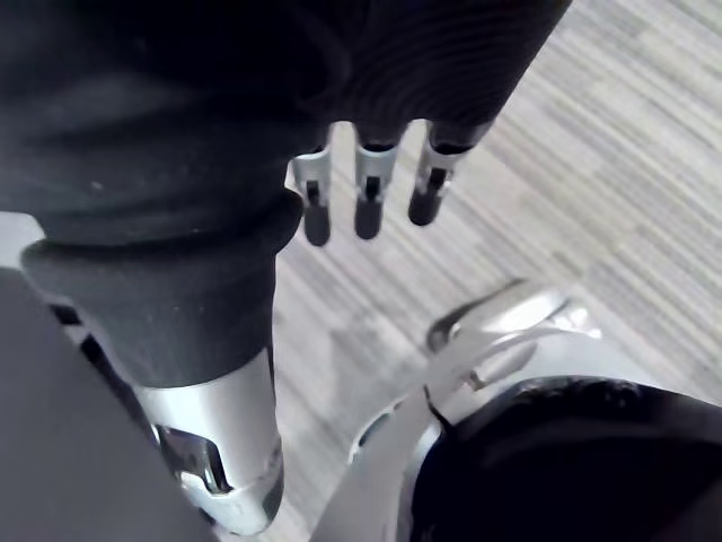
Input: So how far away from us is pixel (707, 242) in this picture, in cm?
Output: 49.5
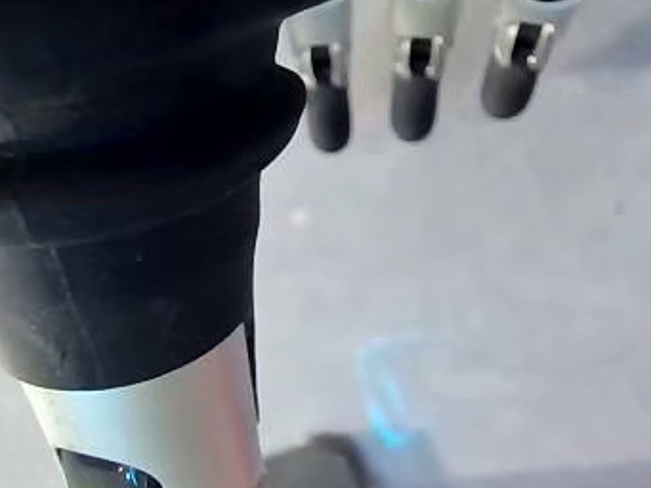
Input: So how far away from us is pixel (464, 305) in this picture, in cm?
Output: 22.9
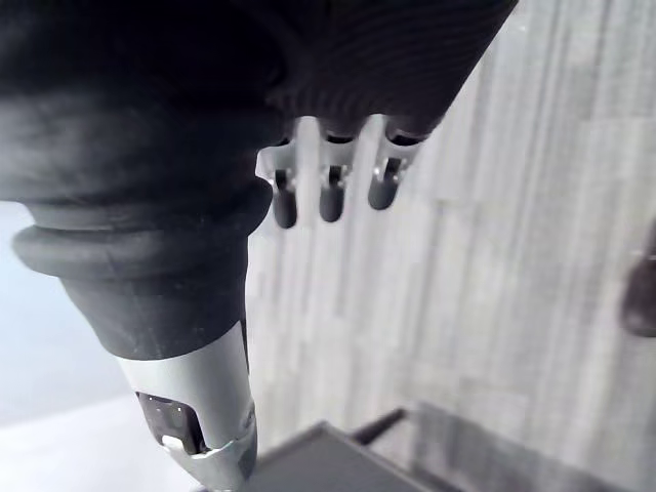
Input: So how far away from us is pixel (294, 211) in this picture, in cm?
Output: 17.7
